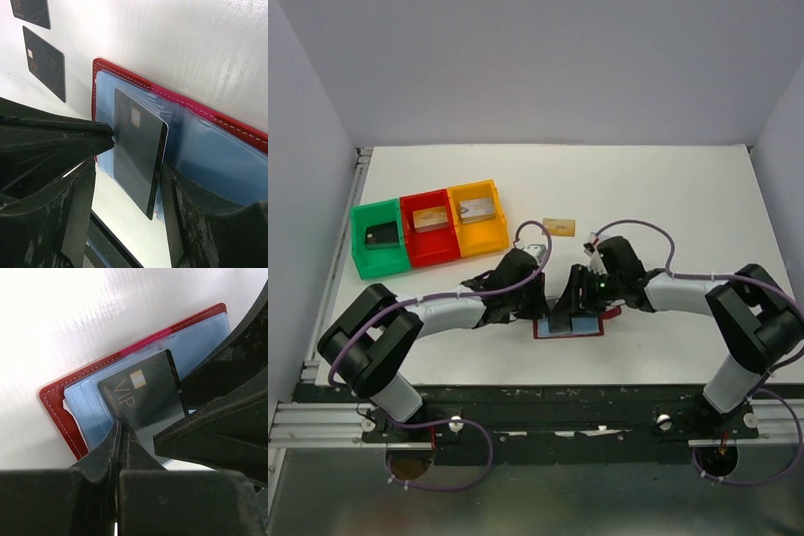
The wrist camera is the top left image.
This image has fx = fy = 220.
distance camera the light blue pocket at x=229, y=168
Report lengths in inches. Tell me briefly.
Estimated at 4.3 inches.
Has the spot at pixel x=219, y=198 got more than 7 inches of space between it and the camera? (Y/N)
N
Tell which is farther away: the spot at pixel x=160, y=71 or the spot at pixel x=263, y=77. Answer in a sentence.
The farther one is the spot at pixel x=160, y=71.
How far is the spot at pixel x=140, y=239 from me, looking through this camera? Report lengths in inches. Tell me briefly.
About 8.8 inches from the camera.
From the camera, how far is the spot at pixel x=124, y=54? Report lengths in inches. Tell me briefly.
Maybe 5.6 inches.
Estimate the distance from the camera to the spot at pixel x=200, y=210. Report lengths in inches. Answer in a sentence.
I'd say 2.5 inches.
Check whether the distance from the camera to the spot at pixel x=58, y=28 is below 3 inches. (Y/N)
N
Give an estimate of the distance between the spot at pixel x=160, y=71 and the light blue pocket at x=229, y=168. Report lengths in inches. Answer in a sentence.
My estimate is 2.6 inches.
